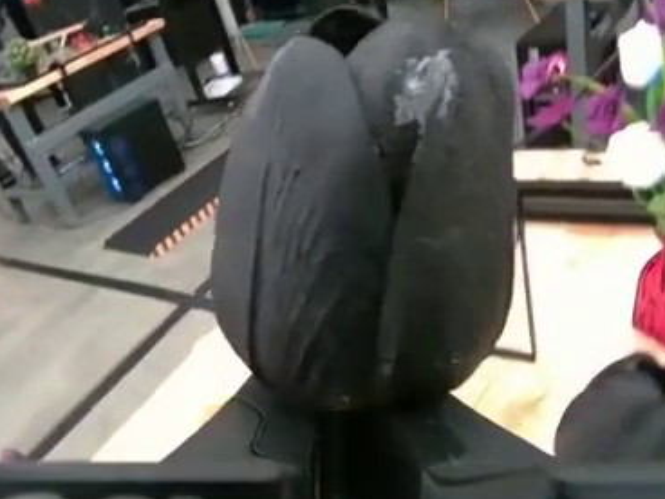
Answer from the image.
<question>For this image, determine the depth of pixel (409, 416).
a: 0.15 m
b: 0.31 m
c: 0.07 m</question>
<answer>c</answer>
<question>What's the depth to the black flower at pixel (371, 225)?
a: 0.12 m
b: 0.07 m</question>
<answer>b</answer>
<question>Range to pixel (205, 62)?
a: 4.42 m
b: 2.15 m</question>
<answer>a</answer>
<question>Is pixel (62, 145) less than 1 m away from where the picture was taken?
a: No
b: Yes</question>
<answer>a</answer>
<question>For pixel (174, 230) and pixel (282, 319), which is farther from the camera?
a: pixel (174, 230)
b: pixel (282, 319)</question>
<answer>a</answer>
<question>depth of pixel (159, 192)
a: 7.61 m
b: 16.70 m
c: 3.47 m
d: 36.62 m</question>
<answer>c</answer>
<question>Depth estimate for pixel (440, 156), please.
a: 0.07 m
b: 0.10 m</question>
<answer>a</answer>
